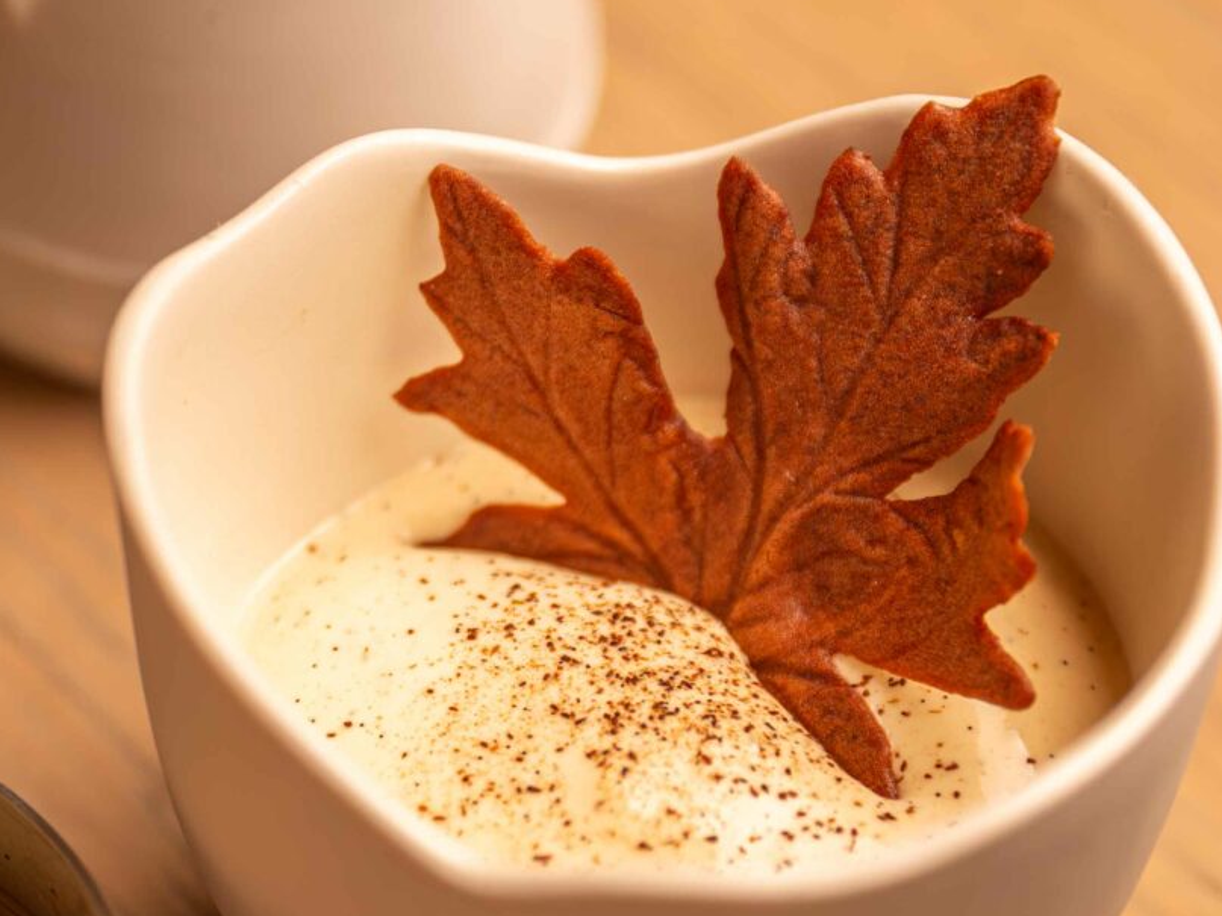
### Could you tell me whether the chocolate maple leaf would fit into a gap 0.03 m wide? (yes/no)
no

